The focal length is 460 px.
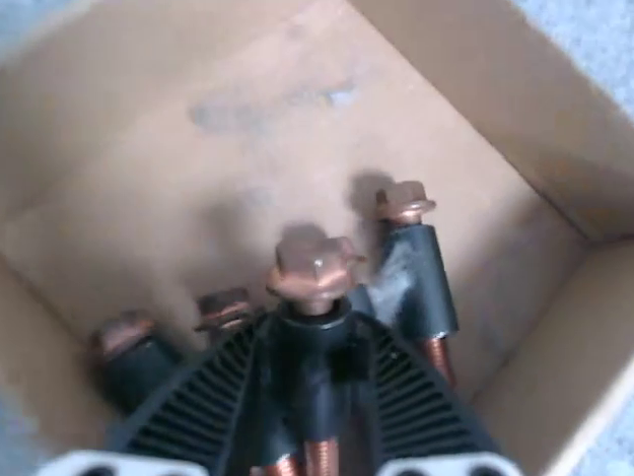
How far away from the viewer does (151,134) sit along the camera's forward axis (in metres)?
0.162

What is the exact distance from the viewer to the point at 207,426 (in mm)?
84

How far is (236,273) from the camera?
0.509 feet

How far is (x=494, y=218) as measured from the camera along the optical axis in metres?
0.171

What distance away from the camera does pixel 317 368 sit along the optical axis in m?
0.105

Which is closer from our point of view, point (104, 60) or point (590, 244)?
point (104, 60)

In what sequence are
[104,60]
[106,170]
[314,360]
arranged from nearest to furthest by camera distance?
[314,360]
[104,60]
[106,170]

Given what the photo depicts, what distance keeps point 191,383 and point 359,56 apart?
0.457 ft

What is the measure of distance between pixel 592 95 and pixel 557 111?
0.013m

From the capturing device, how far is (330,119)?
6.77 inches

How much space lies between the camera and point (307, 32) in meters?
0.178

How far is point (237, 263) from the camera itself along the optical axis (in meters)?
0.156

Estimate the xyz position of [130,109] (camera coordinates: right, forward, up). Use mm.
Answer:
(-61, 152, 42)

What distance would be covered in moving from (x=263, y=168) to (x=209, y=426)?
0.327 feet

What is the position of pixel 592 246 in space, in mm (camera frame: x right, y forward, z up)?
(104, 170, -3)

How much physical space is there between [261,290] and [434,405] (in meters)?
0.080

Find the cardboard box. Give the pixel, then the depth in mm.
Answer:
(151, 137), 162 mm

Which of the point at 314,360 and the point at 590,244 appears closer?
the point at 314,360
